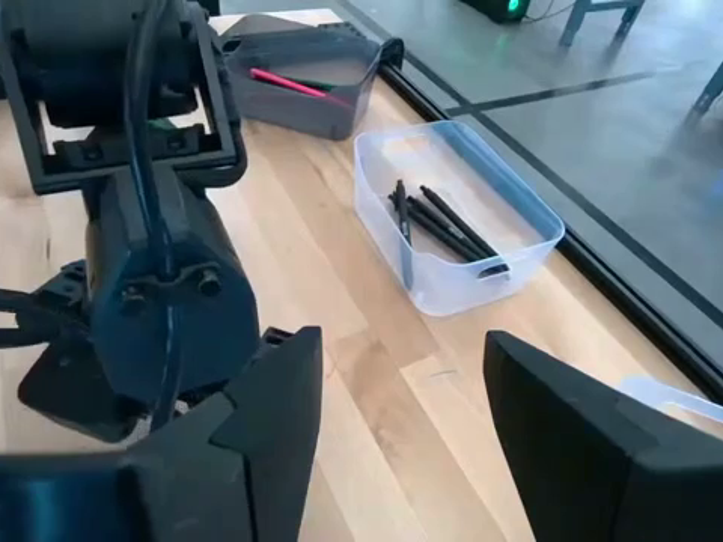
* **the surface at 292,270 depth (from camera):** 475 mm.
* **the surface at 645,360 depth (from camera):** 446 mm.
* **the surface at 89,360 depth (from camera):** 233 mm.
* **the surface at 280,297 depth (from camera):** 450 mm.
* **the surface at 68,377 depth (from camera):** 227 mm.
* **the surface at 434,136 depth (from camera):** 586 mm.
